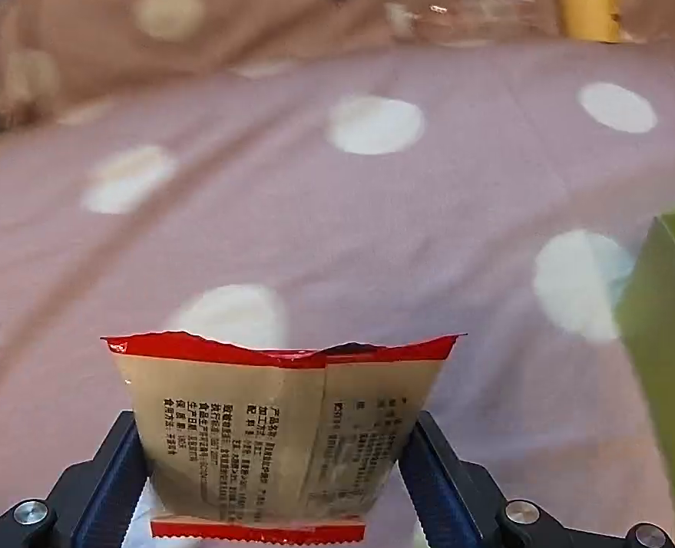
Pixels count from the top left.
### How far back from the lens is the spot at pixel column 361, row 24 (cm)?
In camera coordinates, the spot at pixel column 361, row 24 has a depth of 45.4 centimeters.

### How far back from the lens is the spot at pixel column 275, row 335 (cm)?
In camera coordinates, the spot at pixel column 275, row 335 has a depth of 23.9 centimeters.

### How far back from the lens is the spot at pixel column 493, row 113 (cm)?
In camera coordinates, the spot at pixel column 493, row 113 has a depth of 32.9 centimeters.

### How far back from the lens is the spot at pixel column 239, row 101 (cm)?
In camera coordinates, the spot at pixel column 239, row 101 has a depth of 38.3 centimeters.

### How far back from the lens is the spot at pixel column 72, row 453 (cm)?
In camera coordinates, the spot at pixel column 72, row 453 has a depth of 20.5 centimeters.

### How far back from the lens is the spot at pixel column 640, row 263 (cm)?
In camera coordinates, the spot at pixel column 640, row 263 has a depth of 18.1 centimeters.

